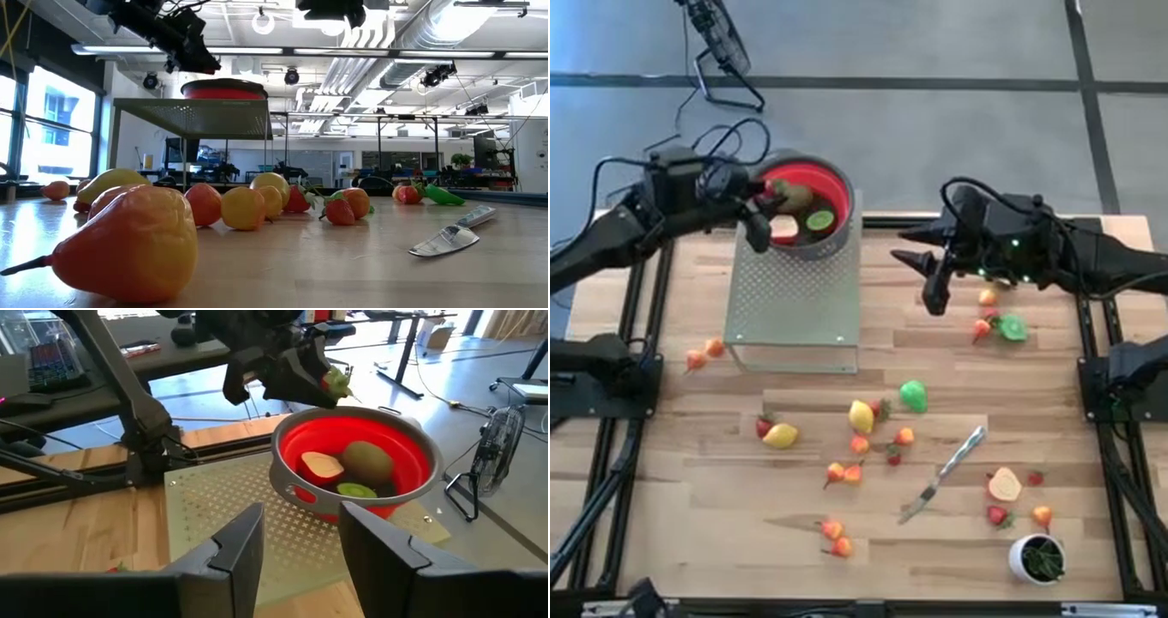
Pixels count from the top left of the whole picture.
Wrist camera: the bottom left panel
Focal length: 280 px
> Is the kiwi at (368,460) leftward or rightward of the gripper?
right
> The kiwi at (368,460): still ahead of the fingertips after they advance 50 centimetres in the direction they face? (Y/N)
N.
